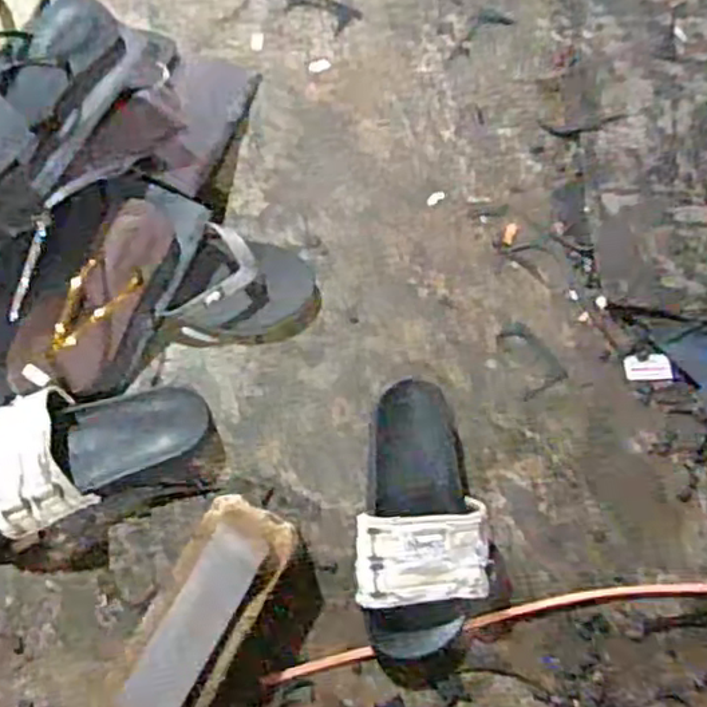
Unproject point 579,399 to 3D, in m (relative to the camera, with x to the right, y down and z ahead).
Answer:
(0.224, 0.048, 0.863)

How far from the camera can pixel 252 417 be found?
822 millimetres

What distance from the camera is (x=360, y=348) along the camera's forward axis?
34.24 inches

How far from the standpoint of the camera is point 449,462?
0.803 m

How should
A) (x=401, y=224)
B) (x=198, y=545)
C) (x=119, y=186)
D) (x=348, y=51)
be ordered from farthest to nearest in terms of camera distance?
1. (x=348, y=51)
2. (x=401, y=224)
3. (x=119, y=186)
4. (x=198, y=545)

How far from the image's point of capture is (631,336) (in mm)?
913

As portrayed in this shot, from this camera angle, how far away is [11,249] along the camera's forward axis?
0.771 meters

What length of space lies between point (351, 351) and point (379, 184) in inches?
8.49

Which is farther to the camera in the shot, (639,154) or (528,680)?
(639,154)

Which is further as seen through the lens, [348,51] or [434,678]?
[348,51]

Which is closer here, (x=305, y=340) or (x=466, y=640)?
(x=466, y=640)

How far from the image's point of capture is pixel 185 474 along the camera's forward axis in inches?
30.73

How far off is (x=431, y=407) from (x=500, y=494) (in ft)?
0.345

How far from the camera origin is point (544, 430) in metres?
0.836

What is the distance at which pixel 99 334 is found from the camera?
0.802 metres

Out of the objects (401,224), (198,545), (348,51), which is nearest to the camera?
(198,545)

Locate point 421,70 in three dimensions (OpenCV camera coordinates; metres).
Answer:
(0.079, -0.344, 1.070)

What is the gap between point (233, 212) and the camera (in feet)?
3.056

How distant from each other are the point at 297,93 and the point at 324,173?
128mm

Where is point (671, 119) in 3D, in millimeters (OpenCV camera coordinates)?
(368, -270, 1052)

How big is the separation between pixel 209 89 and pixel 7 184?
305mm

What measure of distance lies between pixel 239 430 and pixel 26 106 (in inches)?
14.09

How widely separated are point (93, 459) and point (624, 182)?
26.39 inches
